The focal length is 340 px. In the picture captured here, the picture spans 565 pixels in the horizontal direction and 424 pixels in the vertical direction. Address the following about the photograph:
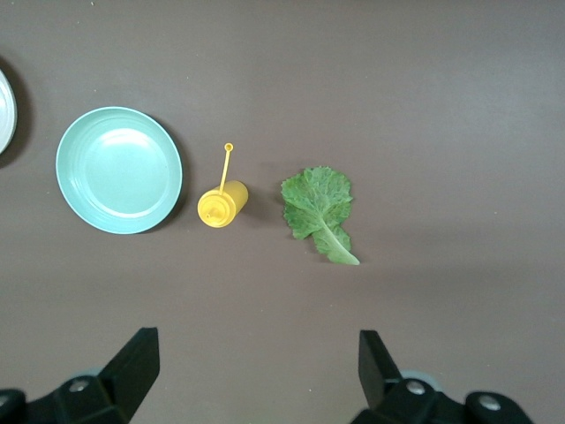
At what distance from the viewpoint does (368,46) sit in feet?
1.700

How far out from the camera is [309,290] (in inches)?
23.17

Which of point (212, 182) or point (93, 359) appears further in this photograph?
point (93, 359)

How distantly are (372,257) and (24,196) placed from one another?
0.592m

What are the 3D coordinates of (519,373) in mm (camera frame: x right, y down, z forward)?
(424, 288, 612)

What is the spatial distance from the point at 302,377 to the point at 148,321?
0.964 feet

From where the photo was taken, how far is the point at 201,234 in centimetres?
57.4

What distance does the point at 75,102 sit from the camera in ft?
1.764

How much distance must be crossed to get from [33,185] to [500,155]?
766 millimetres

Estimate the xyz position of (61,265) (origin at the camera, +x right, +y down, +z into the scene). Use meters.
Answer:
(-0.387, 0.090, 0.586)

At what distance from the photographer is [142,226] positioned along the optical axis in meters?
0.550

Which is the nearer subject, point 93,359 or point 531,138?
point 531,138

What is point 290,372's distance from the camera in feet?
2.023

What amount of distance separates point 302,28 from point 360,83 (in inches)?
4.76

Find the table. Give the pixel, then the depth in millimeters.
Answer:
[256,354], 611 millimeters

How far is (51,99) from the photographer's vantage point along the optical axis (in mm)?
537

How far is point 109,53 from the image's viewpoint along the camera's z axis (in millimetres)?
524

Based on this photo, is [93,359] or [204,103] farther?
[93,359]
